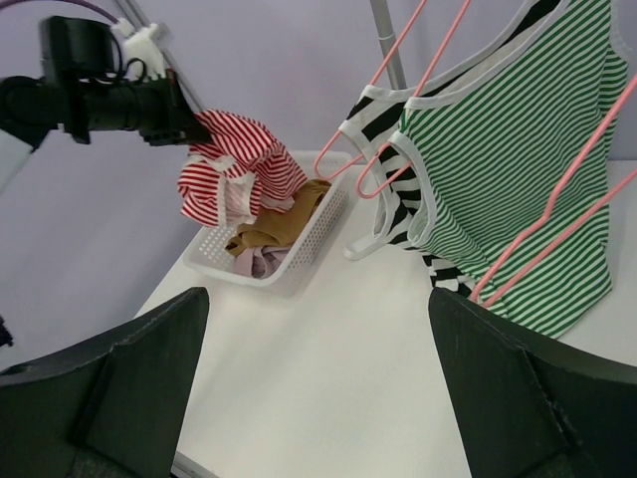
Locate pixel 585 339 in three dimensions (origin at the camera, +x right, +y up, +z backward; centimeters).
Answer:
(34.7, -12.6, -50.8)

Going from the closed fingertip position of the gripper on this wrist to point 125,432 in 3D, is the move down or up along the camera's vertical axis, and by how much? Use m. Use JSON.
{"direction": "down", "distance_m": 0.023}

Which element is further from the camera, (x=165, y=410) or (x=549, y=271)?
(x=549, y=271)

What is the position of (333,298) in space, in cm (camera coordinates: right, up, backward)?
(2.1, -10.0, -71.5)

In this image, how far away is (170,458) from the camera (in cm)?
11.3

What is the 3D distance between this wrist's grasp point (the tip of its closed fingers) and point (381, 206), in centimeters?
36.7

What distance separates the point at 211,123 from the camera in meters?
0.59

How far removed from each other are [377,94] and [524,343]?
0.36 m

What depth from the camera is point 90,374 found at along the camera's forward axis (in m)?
0.07

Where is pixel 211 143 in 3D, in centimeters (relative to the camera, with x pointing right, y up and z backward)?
(-17.0, 15.2, -59.4)

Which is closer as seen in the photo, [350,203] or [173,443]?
[173,443]

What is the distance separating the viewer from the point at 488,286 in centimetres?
56.5

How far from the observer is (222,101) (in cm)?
97.9

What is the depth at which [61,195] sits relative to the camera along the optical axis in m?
0.79

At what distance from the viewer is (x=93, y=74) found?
1.453ft

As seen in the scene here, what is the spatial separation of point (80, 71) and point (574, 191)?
65.3 centimetres

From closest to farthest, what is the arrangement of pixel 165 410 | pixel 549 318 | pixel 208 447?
pixel 165 410 < pixel 549 318 < pixel 208 447

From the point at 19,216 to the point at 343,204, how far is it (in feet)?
2.08

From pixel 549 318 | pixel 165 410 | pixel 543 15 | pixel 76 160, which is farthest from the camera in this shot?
pixel 76 160

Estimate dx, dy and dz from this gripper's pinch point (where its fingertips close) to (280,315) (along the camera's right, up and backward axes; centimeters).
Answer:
(-7.8, -11.6, -58.8)

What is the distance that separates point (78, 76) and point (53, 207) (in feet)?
1.49

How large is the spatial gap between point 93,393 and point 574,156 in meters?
0.59

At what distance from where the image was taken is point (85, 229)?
0.84 meters

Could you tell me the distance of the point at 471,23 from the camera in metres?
0.60

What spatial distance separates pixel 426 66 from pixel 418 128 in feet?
1.20

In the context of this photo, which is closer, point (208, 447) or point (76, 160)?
point (208, 447)

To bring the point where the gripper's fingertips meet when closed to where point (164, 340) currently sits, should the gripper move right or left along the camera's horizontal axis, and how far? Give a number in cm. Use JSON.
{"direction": "left", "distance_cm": 4.2}
